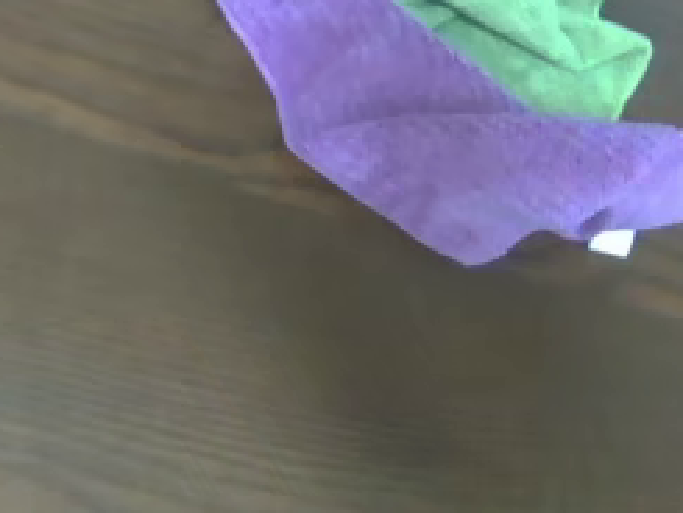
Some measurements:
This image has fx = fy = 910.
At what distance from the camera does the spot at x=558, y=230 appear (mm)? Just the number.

497

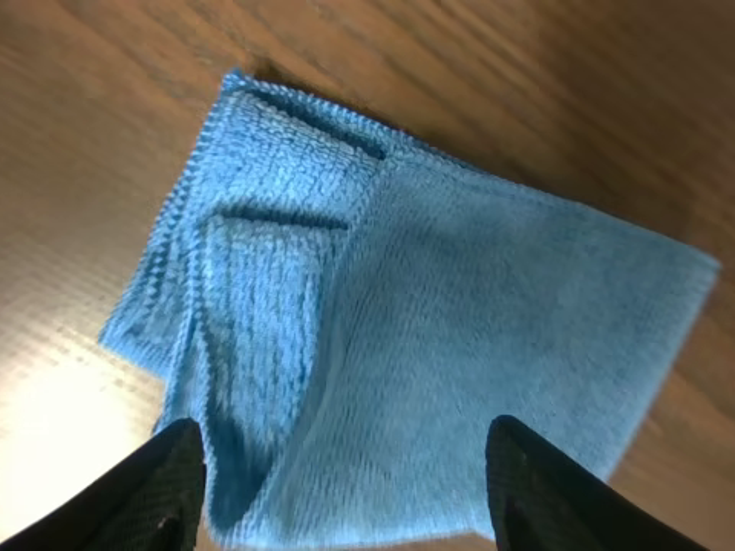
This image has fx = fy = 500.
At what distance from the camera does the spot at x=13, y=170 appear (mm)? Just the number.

154

